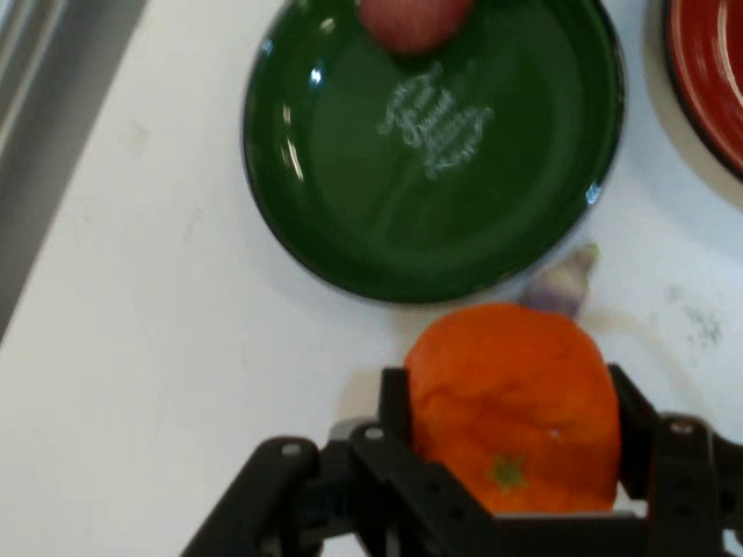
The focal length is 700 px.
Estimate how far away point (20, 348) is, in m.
0.53
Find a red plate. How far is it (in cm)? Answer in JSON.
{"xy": [702, 28], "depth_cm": 36.6}
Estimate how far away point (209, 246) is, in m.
0.48
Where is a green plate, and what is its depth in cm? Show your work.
Position in the image: (413, 179)
Endpoints: (245, 150), (613, 150)
Size in the image = 613 − 245 = 368 px
Real size ≈ 21.9 cm
Distance from the camera = focal length × real size ÷ size in the image = 700 × 21.9 ÷ 368 = 41.7 cm
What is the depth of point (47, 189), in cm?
60.8
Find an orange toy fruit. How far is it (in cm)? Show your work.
Position in the image: (514, 405)
Endpoints: (412, 409), (617, 406)
Size in the image = √((617 − 412)² + (409 − 406)²) = 205 px
Real size ≈ 4.5 cm
Distance from the camera = focal length × real size ÷ size in the image = 700 × 4.5 ÷ 205 = 15.4 cm
